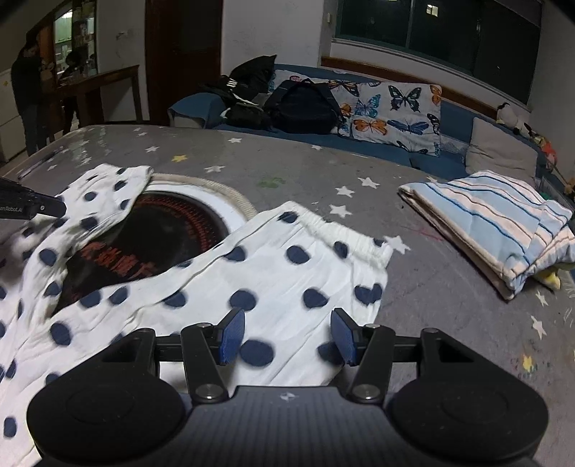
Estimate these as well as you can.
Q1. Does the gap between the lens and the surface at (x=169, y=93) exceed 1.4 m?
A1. Yep.

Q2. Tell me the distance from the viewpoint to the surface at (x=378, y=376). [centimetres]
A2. 6.1

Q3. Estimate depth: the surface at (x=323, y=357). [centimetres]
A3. 15.4

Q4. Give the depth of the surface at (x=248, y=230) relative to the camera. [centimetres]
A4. 24.1

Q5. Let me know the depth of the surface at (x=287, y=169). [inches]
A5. 13.7

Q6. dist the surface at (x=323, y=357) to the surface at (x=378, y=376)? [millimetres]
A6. 99

